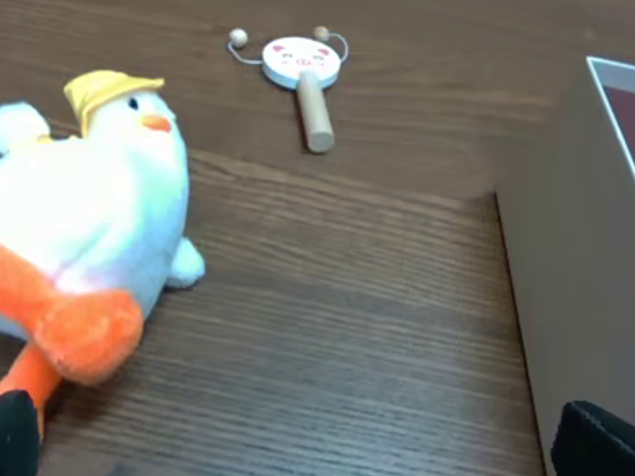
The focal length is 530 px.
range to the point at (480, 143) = 34 cm
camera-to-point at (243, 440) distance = 20 cm
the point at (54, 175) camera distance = 17 cm
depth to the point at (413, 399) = 23 cm
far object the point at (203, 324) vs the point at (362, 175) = The point at (362, 175)
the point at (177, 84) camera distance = 32 cm
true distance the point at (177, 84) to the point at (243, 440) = 21 cm
